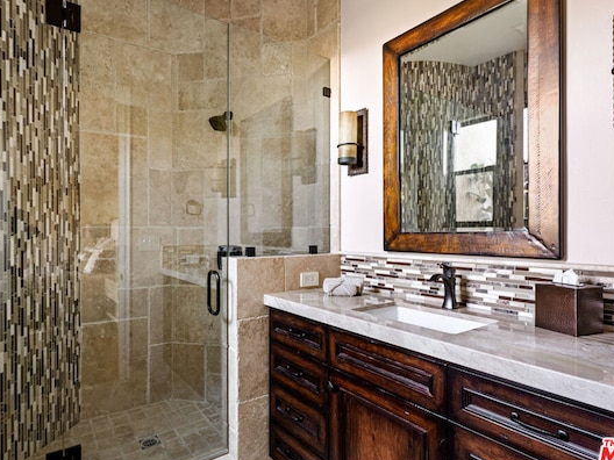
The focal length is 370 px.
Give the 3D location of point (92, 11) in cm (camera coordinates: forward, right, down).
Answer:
(168, -100, -102)

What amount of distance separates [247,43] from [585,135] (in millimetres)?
1766

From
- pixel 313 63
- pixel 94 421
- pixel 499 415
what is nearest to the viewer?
pixel 499 415

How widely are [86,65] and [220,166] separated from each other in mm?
793

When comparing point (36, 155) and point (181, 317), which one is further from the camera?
point (181, 317)

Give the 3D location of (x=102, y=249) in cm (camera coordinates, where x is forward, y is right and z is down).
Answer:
(174, -98, 9)

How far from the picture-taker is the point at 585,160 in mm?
1394

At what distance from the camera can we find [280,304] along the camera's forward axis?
1.91m

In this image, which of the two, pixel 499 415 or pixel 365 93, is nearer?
pixel 499 415

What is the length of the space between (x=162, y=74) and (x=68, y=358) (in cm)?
148

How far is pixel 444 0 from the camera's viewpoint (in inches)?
72.3

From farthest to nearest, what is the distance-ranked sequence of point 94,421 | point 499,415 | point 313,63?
point 313,63
point 94,421
point 499,415

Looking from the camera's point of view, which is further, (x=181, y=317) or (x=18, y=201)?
(x=181, y=317)

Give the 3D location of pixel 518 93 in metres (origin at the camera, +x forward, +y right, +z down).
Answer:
(1.57, 0.84, -0.55)

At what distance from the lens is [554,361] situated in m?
1.03

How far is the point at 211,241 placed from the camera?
2056mm

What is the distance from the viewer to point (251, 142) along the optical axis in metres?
2.23

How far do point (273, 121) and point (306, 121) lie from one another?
24 cm

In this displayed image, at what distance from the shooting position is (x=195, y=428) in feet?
6.47

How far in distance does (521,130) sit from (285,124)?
132cm

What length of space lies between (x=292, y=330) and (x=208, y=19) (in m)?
1.76

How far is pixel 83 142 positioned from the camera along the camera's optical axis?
1.68 metres

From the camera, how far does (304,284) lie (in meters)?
2.20
